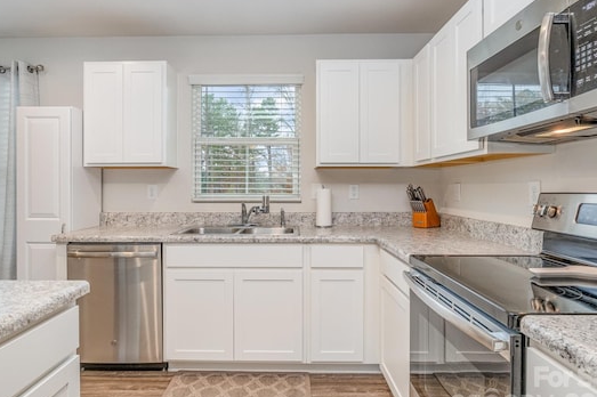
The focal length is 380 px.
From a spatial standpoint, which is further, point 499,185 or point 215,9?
point 215,9

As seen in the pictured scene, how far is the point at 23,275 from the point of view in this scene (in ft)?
8.97

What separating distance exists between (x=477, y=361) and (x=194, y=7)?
2.66 meters

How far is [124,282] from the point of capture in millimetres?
2404

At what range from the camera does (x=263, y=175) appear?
10.3ft

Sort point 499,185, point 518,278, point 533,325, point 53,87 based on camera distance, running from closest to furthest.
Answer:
point 533,325 → point 518,278 → point 499,185 → point 53,87

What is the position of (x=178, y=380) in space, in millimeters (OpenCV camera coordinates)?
(-756, 1142, 2365)

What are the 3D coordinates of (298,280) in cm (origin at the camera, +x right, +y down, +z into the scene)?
(0, 52, 242)

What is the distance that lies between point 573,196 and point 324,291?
4.64 feet

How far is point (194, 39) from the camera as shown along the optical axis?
3072 mm

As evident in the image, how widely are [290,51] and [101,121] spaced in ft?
5.18

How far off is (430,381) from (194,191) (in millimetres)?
2258

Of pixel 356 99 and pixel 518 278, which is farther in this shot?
pixel 356 99

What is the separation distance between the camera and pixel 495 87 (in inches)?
57.8

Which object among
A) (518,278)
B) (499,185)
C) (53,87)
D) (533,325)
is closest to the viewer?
(533,325)

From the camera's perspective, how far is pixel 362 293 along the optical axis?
242cm

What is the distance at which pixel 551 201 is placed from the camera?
65.0 inches

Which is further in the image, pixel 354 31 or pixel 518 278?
pixel 354 31

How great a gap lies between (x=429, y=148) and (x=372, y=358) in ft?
4.52

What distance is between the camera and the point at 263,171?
10.3ft

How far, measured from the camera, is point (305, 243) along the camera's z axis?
2.41 meters

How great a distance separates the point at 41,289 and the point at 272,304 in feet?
5.05

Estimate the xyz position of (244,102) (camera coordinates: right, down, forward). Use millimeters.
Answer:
(-454, -811, 3130)
